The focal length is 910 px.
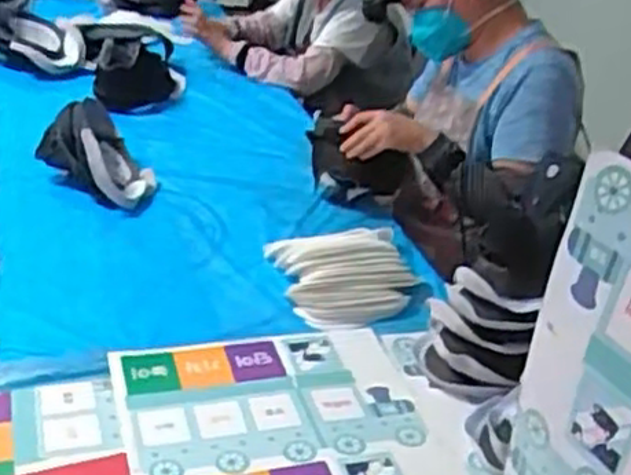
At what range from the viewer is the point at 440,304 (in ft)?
4.311

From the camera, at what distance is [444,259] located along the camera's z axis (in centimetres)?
189.9

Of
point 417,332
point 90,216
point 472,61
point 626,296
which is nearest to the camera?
point 626,296

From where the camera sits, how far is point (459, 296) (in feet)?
4.272

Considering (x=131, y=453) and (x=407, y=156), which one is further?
(x=407, y=156)

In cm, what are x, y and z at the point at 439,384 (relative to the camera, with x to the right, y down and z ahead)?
(17.2, 20.5, 126.1)

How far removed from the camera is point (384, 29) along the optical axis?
2.276m

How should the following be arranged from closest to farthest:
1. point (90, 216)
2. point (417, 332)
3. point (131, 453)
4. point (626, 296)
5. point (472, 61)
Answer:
point (626, 296) < point (131, 453) < point (417, 332) < point (90, 216) < point (472, 61)

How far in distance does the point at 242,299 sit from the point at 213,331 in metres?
0.176

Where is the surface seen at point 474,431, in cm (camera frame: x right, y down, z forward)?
(20.7, 25.2, 117.4)

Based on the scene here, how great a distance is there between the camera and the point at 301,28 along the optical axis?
276.8cm

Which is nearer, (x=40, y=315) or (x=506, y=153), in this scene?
(x=40, y=315)

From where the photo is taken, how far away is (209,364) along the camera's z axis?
128.9 cm

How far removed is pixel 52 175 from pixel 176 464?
2.698 feet

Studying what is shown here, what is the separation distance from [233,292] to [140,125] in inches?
27.13

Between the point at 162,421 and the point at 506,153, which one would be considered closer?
the point at 162,421

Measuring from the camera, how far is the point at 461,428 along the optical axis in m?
1.193

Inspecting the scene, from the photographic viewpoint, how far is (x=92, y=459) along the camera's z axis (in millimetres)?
1101

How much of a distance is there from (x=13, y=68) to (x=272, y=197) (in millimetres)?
823

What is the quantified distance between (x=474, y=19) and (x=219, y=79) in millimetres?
827

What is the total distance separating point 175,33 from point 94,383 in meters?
1.492

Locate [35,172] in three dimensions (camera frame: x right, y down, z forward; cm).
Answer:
(-53.3, -12.2, 176.7)

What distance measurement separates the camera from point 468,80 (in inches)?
77.47
